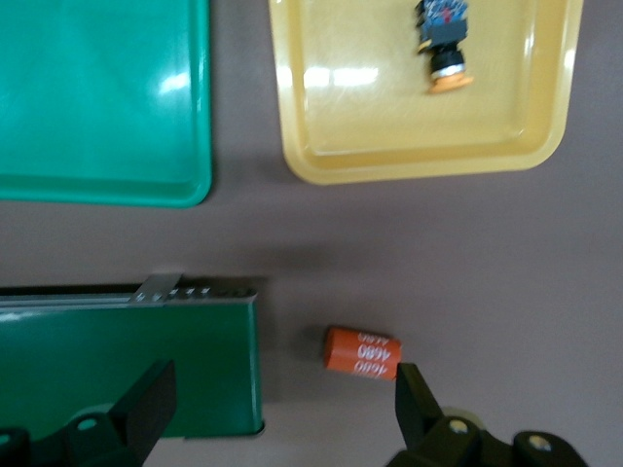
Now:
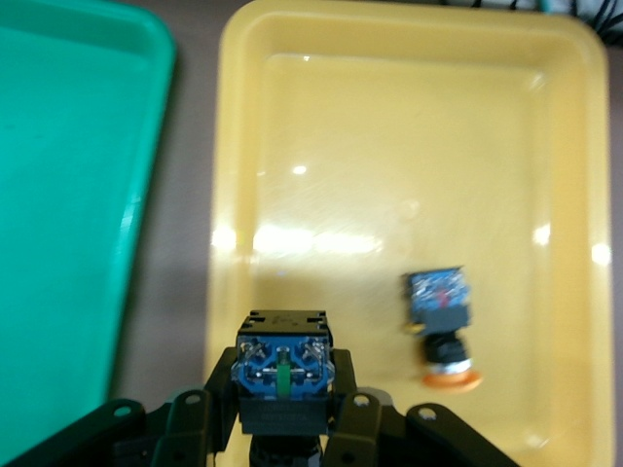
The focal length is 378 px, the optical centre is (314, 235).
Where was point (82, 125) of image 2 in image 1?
out of view
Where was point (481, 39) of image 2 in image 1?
out of view
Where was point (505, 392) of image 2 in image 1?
[494, 97]
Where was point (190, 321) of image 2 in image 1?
[256, 61]
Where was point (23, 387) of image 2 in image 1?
[152, 120]
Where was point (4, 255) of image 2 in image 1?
[110, 22]
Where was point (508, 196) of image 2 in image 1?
out of view
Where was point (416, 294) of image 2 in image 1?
[425, 15]
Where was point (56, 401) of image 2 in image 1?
[176, 128]
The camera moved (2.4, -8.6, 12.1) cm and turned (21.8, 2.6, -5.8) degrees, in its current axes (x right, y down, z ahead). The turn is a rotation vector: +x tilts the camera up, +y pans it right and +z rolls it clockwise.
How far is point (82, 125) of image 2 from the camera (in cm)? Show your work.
In image 1: out of view, so can't triangulate
Estimated depth ≈ 26.0 cm
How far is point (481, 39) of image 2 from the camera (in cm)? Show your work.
In image 1: out of view, so can't triangulate
Estimated depth ≈ 25.9 cm
